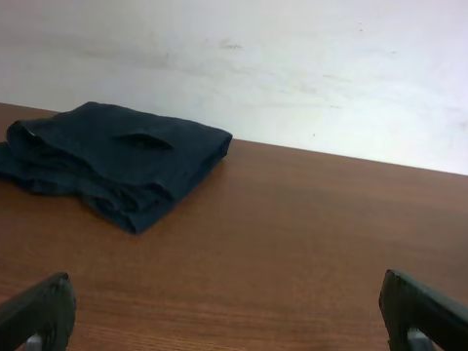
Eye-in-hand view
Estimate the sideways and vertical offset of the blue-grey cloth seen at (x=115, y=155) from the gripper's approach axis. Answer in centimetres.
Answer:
16 centimetres left, 9 centimetres down
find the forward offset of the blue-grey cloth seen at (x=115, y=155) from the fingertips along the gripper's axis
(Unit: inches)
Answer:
approx. 13 inches
